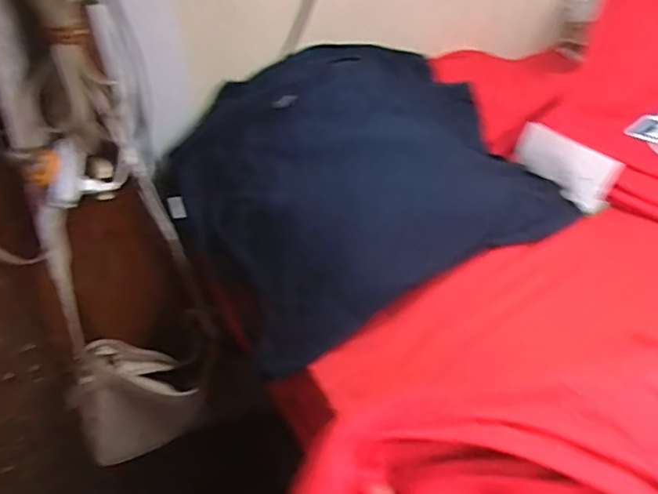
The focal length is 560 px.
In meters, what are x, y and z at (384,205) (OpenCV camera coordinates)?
(0.067, -0.051, 0.670)

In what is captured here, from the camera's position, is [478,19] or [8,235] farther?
[478,19]

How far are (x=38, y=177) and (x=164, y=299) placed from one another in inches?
14.49

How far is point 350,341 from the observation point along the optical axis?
64.0 centimetres

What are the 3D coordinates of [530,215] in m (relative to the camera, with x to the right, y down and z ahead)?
(0.275, -0.043, 0.746)

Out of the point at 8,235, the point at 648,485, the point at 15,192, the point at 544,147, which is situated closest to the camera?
the point at 648,485

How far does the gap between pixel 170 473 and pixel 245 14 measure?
902 millimetres

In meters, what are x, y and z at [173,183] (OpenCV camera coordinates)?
(-0.216, -0.088, 0.788)

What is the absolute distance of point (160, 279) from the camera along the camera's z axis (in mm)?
872

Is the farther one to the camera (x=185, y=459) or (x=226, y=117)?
(x=185, y=459)

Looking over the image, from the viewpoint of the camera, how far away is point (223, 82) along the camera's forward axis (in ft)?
2.65

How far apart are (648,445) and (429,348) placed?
1.136 ft

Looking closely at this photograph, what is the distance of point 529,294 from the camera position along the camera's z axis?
68.5 centimetres

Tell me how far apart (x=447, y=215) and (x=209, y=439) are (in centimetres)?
75.9

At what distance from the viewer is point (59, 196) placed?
57.3cm

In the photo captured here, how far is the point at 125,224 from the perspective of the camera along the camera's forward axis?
780 mm

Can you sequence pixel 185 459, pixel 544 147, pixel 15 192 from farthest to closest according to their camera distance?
pixel 185 459 → pixel 544 147 → pixel 15 192

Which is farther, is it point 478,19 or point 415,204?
point 478,19

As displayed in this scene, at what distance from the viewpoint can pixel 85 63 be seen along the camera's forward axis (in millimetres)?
540

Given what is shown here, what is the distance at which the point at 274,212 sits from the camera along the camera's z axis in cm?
69.9

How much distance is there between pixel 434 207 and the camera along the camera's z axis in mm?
694

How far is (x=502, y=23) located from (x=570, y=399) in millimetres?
926

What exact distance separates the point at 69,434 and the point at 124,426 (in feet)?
0.60
